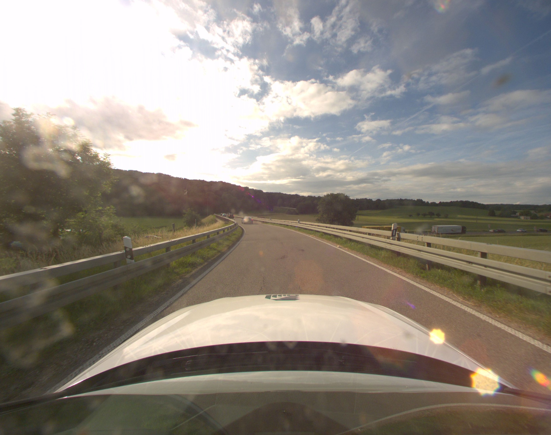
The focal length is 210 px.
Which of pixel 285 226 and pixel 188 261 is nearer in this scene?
pixel 188 261

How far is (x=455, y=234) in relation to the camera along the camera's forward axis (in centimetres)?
7810

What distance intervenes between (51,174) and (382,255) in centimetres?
1319

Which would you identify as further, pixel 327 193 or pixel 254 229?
pixel 327 193

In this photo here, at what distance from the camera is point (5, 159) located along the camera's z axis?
8673 mm

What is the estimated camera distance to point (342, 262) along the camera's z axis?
6513mm

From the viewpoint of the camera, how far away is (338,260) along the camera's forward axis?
6.90 metres

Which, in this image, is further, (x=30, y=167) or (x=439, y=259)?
(x=30, y=167)

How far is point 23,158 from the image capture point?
26.2ft

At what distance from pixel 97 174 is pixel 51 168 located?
209cm

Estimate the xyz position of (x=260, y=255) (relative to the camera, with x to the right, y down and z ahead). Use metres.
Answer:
(-0.76, 1.58, 8.37)

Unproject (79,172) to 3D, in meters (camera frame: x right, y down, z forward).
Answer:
(-8.51, -1.86, 8.80)

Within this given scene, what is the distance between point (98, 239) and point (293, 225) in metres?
17.5

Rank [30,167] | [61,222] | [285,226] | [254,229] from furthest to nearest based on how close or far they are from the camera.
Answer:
[285,226]
[254,229]
[61,222]
[30,167]

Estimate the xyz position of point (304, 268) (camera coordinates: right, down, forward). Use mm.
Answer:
(750, 1505, 6068)

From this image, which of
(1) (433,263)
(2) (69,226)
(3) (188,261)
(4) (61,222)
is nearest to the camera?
(1) (433,263)

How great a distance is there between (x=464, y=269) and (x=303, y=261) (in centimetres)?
409

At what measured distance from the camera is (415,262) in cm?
556

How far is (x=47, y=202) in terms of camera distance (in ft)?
28.4

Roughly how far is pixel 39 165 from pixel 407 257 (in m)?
14.0

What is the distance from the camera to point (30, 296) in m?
2.49

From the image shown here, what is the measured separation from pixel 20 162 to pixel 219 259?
858 centimetres

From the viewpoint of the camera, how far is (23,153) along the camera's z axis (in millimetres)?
8089
